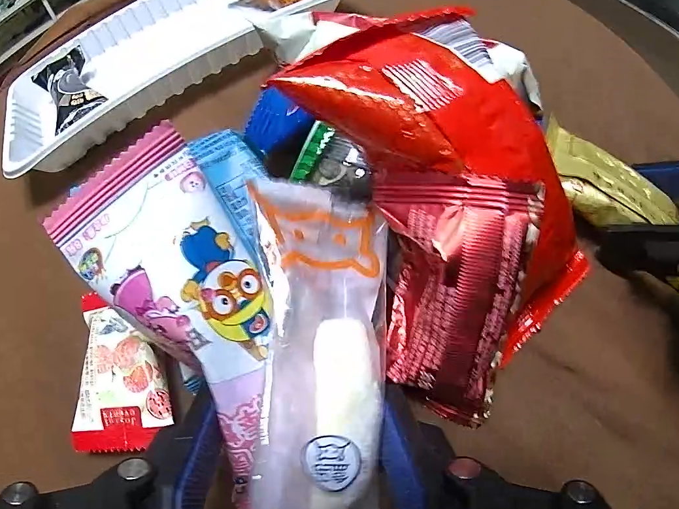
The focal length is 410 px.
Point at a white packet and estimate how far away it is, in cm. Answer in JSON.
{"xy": [312, 493], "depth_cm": 8.8}
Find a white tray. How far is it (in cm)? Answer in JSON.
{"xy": [181, 33], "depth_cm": 27.5}
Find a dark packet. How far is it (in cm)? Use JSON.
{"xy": [61, 78], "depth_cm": 21.9}
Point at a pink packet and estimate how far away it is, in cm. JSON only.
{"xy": [145, 230], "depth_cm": 9.6}
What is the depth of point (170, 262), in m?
0.10
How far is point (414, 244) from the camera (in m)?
0.10
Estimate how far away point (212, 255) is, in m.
0.10
